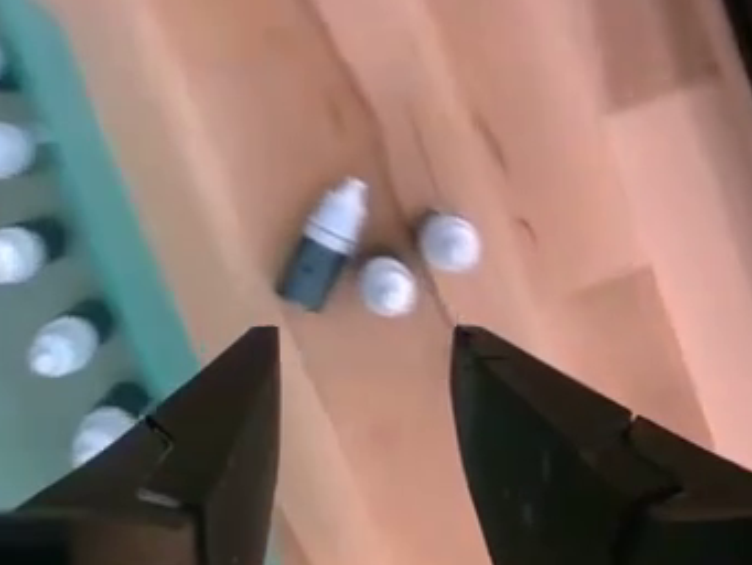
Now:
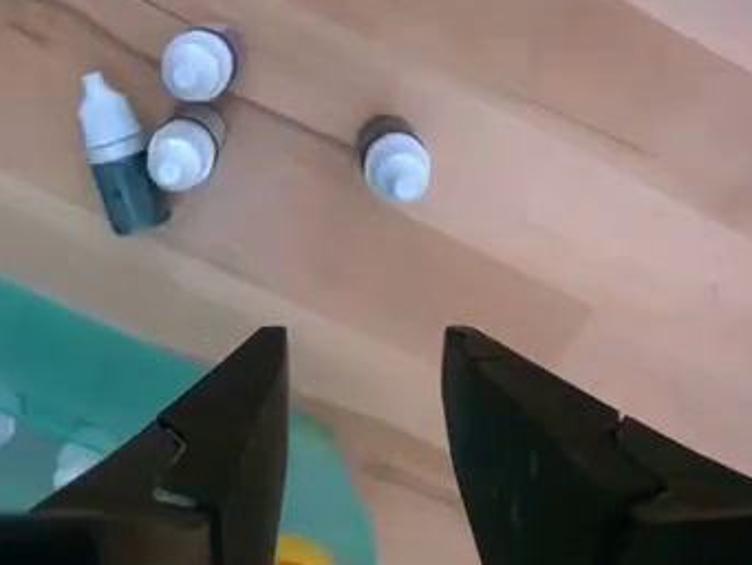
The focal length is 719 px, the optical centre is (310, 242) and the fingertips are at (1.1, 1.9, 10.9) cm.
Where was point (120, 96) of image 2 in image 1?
[364, 210]
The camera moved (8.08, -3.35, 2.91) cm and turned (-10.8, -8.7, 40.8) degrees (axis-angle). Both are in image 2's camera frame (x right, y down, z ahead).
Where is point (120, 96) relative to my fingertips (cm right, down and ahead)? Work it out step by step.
Same point in image 1: (364, 210)
Lens distortion: small
With the camera's turn undone = (364, 210) rotated by (10.8, 8.7, -40.8) degrees = (386, 13)
Parallax in x = 386 - 120 = 266 px
Pixels from centre = 386 - 310 = 76 px
Depth = (focal length × move right - pixels from centre × move ahead) / parallax = (719 × 8.08 - 76 × 2.91) / 266 = (5809.52 - 221.16) / 266 = 5588.36 / 266 = 21.0 cm
Right of the camera = (x - centre x) × depth / focal length = (120 - 310) × 21.0 / 719 = -5.5 cm
Down from the camera = (y - centre y) × depth / focal length = (96 - 242) × 21.0 / 719 = -4.3 cm
Offset = (right, down, depth) - fingertips = (-5.5, -4.3, 21.0) - (1.1, 1.9, 10.9) = (-6.6, -6.2, 10.1) cm
Is that point where the fingertips would close? no
